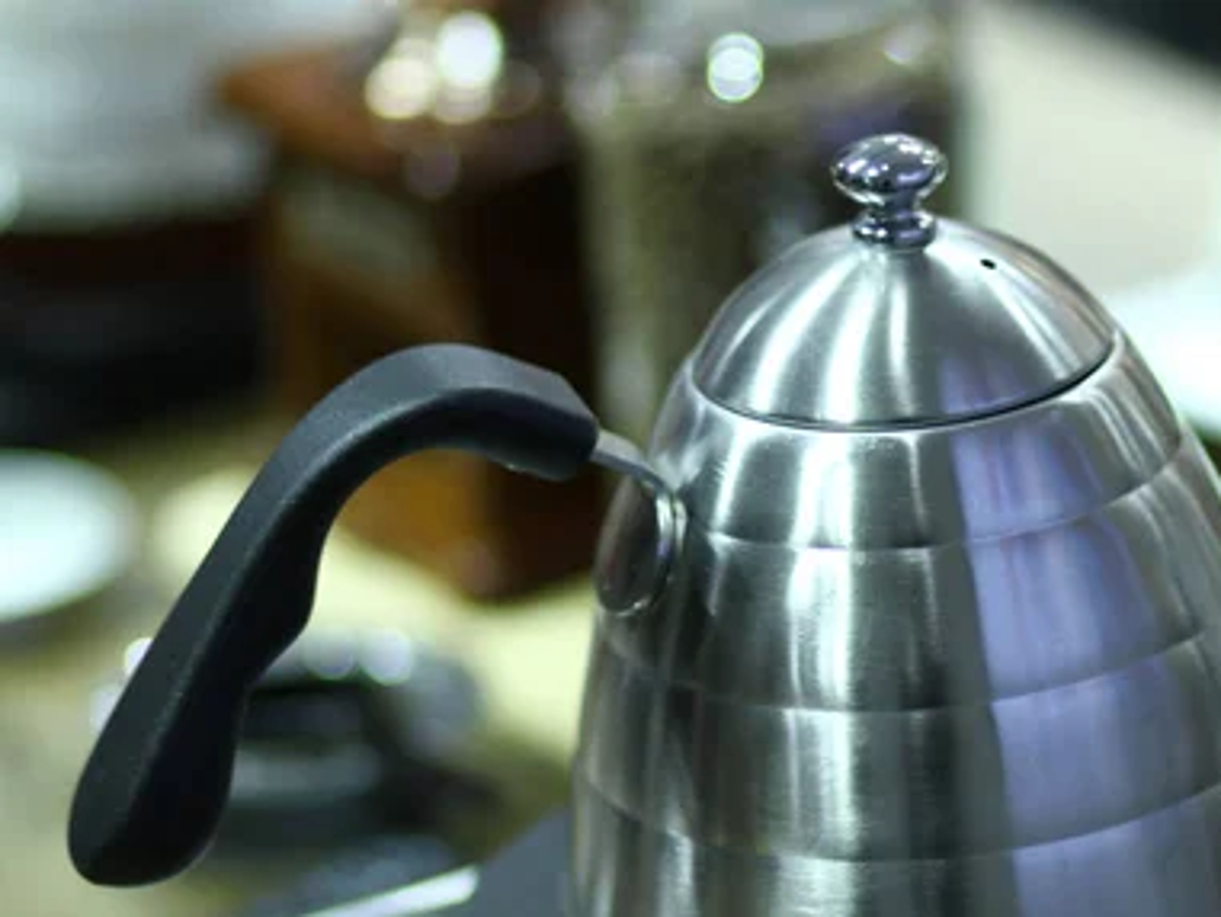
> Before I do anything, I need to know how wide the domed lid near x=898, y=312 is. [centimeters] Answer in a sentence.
For the domed lid near x=898, y=312, the width is 7.4 centimeters.
